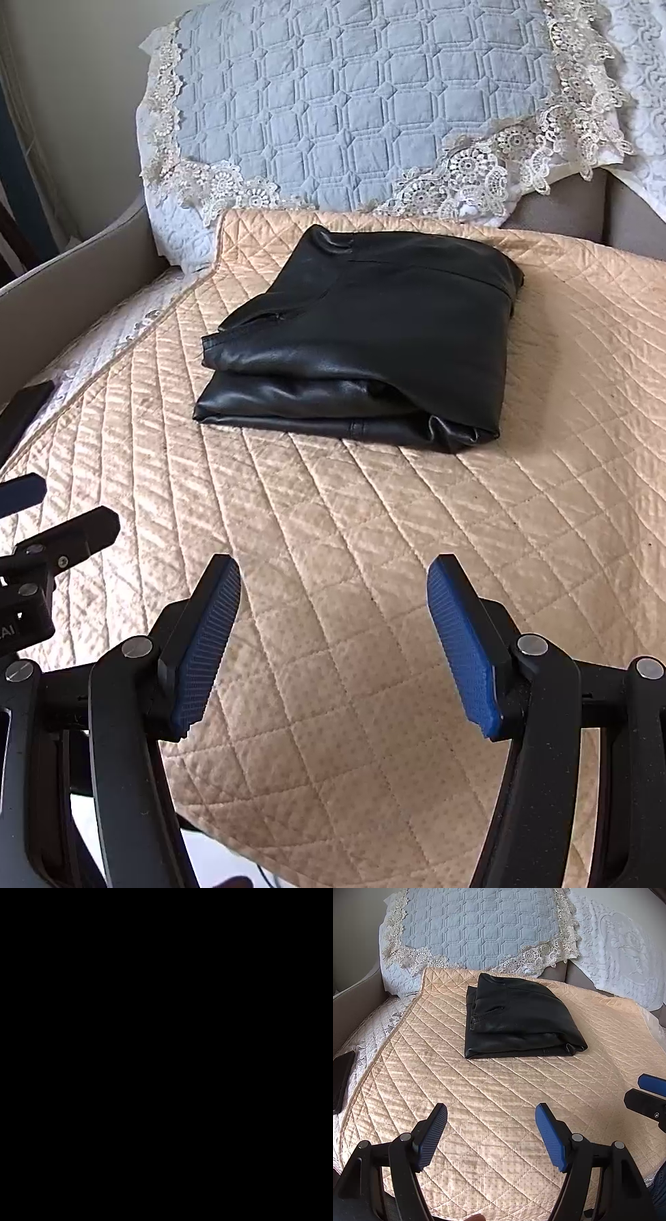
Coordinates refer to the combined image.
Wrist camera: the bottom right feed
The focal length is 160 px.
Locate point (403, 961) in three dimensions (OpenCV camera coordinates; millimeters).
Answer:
(-335, -340, 414)

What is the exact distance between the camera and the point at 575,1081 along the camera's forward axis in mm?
226

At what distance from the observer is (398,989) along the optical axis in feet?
1.48

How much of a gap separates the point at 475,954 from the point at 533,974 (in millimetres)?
200

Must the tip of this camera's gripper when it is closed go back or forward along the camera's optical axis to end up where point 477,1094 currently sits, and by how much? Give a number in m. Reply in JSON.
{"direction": "forward", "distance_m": 0.073}

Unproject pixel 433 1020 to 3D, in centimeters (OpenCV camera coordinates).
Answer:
(-14.9, -7.9, 33.0)

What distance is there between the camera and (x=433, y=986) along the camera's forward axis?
1.378ft

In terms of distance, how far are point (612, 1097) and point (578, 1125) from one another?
9.0 centimetres

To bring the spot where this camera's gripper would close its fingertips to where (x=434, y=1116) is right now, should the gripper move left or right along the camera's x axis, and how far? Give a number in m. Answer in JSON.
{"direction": "left", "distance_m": 0.034}

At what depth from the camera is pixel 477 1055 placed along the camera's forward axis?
0.818 feet

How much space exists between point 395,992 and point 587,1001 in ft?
2.32

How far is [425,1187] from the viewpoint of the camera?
4.19 inches

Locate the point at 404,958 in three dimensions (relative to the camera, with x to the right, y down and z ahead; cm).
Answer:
(-33.0, -34.8, 41.1)

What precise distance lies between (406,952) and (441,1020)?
1.188ft

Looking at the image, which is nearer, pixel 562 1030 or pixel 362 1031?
pixel 562 1030

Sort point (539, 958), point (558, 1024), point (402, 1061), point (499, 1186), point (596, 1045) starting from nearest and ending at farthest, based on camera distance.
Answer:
point (499, 1186), point (402, 1061), point (558, 1024), point (596, 1045), point (539, 958)

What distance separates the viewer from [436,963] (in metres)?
0.43

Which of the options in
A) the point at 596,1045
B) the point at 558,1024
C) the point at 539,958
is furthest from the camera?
the point at 539,958

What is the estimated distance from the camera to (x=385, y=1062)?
0.23 m

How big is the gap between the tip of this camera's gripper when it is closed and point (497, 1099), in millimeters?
72

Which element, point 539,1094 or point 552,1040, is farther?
point 552,1040

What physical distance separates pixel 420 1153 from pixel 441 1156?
101 millimetres

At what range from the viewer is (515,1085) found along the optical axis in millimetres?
216

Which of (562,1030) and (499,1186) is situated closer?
(499,1186)

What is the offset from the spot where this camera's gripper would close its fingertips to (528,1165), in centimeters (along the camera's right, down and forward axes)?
(4.0, 7.6, 0.9)

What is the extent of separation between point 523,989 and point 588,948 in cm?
42.9

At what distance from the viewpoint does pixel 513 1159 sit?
142mm
